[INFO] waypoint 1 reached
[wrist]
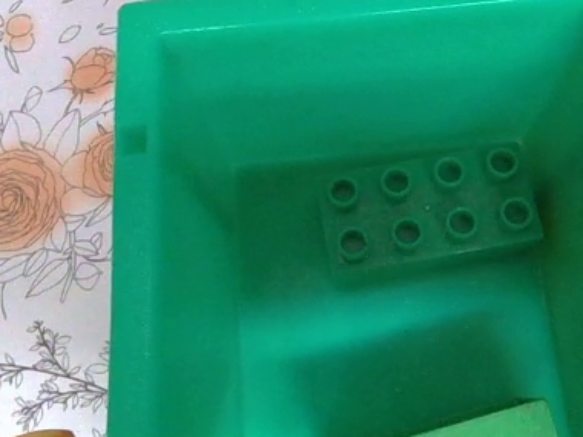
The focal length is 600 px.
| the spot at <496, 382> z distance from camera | 0.18 metres. |
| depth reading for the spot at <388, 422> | 0.18 metres. |
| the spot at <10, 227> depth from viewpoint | 0.22 metres. |
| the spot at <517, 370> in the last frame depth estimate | 0.18 metres. |
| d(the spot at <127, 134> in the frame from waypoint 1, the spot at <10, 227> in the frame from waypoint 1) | 0.11 metres. |
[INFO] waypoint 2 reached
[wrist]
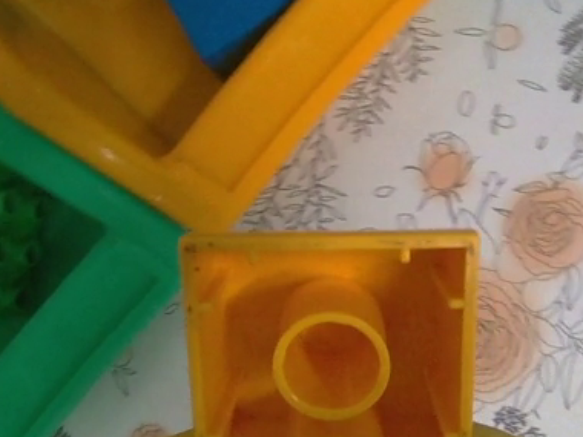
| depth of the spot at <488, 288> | 0.19 metres. |
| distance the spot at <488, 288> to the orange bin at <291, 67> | 0.09 metres. |
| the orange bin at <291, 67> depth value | 0.17 metres. |
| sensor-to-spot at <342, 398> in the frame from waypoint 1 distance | 0.18 metres. |
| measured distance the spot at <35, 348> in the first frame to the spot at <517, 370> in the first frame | 0.16 metres. |
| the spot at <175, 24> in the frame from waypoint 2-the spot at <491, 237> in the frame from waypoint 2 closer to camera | The spot at <491, 237> in the frame from waypoint 2. |
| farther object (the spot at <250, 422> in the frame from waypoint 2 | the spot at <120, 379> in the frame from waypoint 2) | The spot at <120, 379> in the frame from waypoint 2. |
